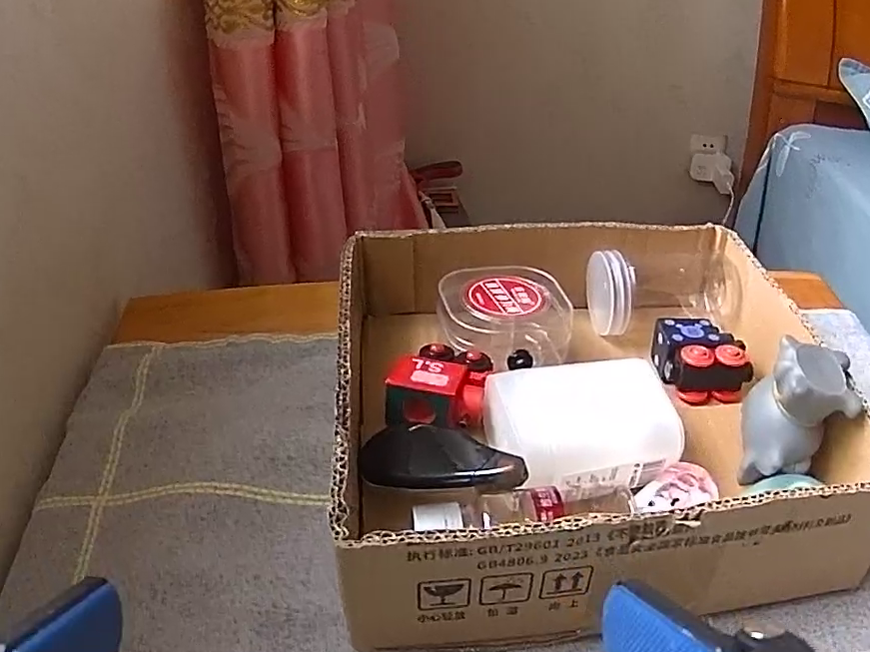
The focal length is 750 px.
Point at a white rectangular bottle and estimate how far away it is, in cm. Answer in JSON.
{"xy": [580, 416], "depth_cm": 31.3}
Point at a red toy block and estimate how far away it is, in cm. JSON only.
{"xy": [431, 382], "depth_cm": 36.8}
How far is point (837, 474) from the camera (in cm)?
31.8
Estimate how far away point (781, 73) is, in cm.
108.8
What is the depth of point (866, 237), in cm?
88.5
